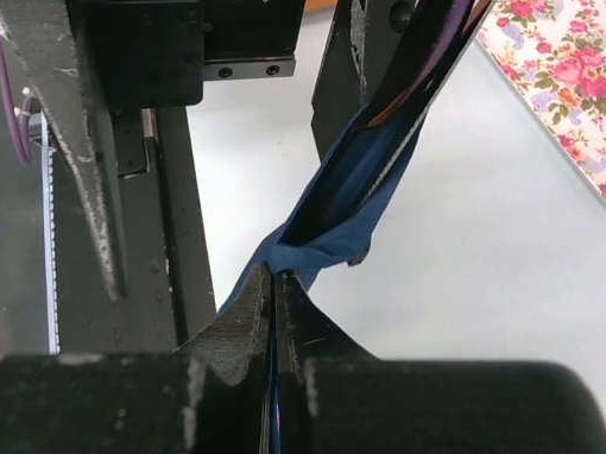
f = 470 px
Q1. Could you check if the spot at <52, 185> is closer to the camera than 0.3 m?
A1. no

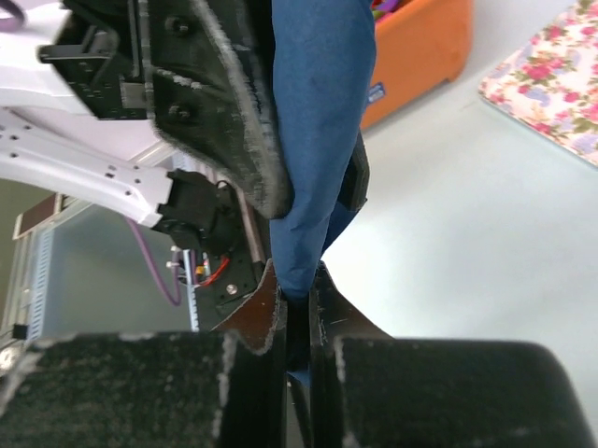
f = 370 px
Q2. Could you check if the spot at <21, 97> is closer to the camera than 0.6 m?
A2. yes

